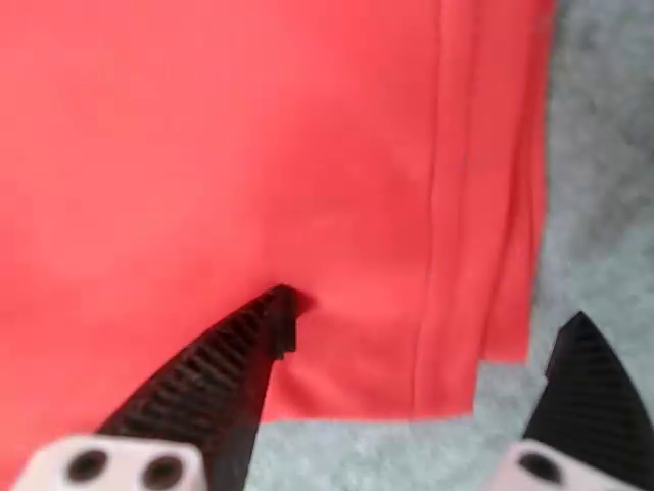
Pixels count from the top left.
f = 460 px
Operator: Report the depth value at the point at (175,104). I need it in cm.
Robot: Around 11.2 cm.
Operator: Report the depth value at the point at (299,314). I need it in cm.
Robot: Around 13.7 cm.
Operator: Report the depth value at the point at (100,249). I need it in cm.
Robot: Around 13.1 cm.
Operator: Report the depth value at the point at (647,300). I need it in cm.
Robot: Around 13.2 cm.
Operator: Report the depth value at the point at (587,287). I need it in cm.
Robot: Around 13.0 cm.
